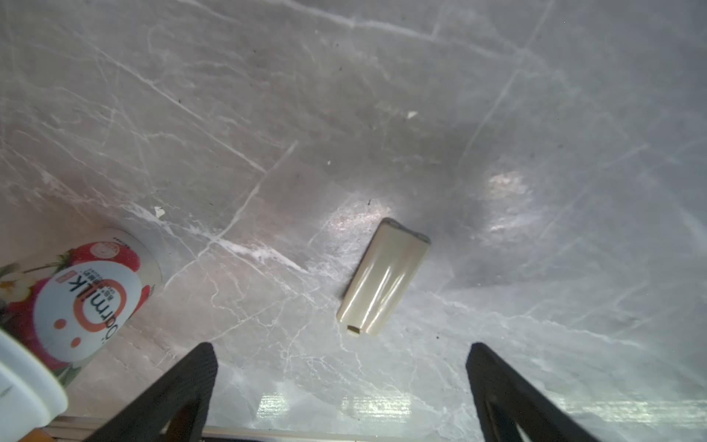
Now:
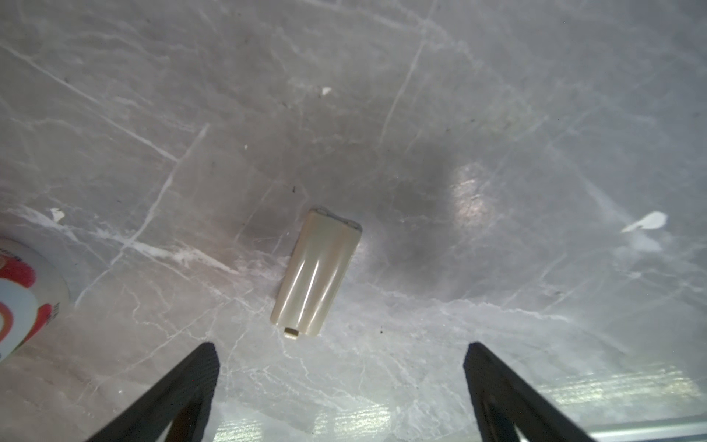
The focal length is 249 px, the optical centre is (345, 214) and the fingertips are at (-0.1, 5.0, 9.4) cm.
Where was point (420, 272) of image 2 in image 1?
[484, 286]
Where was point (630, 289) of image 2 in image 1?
out of view
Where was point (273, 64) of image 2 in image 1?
[364, 90]
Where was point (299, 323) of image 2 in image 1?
[363, 323]
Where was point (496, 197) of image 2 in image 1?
[576, 221]
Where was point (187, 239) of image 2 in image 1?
[265, 239]
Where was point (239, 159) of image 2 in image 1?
[321, 173]
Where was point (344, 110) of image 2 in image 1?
[428, 133]
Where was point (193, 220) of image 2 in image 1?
[273, 224]
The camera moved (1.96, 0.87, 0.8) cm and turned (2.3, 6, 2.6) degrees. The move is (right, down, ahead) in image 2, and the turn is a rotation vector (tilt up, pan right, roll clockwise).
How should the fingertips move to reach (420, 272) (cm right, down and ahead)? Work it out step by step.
Match in image 1: (484, 286)
Lens distortion: small
Corrected for the turn = (484, 286) rotated by (-2.3, -6, -2.6) degrees = (456, 287)
Shift in x = 456 − 420 = 36 px
Pixels from centre = 456 − 345 = 111 px
Depth = (focal length × move right − pixels from centre × move ahead) / shift = (249 × 1.96 − 111 × 0.8) / 36 = (488.04 − 88.8) / 36 = 399.24 / 36 = 11.1 cm
Right of the camera ≈ 3.4 cm
Down from the camera ≈ 2.4 cm
Offset = (right, down, depth) − fingertips = (3.4, 2.4, 11.1) − (-0.1, 5.0, 9.4) = (3.5, -2.6, 1.7) cm
Between the fingers? no
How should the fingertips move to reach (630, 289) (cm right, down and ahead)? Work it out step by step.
Match in image 1: out of view, so can't triangulate
Estimated depth ≈ 10.4 cm
Right of the camera ≈ 12.0 cm
Down from the camera ≈ 2.9 cm
Offset = (right, down, depth) − fingertips = (12.0, 2.9, 10.4) − (-0.1, 5.0, 9.4) = (12.1, -2.1, 1.0) cm
Between the fingers? no
